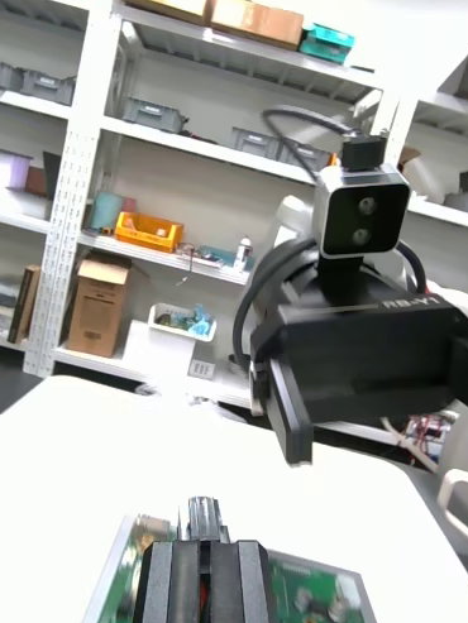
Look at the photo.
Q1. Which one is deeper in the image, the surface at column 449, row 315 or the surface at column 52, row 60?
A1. That would be the surface at column 52, row 60.

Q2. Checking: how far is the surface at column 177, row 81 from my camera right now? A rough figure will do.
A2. Looks like 2.8 m.

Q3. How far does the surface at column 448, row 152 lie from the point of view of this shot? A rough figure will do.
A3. That's 2.8 m.

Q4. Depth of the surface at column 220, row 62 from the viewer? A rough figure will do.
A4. It's roughly 2.6 m from the lens.

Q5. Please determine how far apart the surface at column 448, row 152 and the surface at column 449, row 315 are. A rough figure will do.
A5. 2.9 m

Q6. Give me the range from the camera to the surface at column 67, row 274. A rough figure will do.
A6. Looks like 2.5 m.

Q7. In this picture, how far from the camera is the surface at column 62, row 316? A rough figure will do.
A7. Looks like 2.5 m.

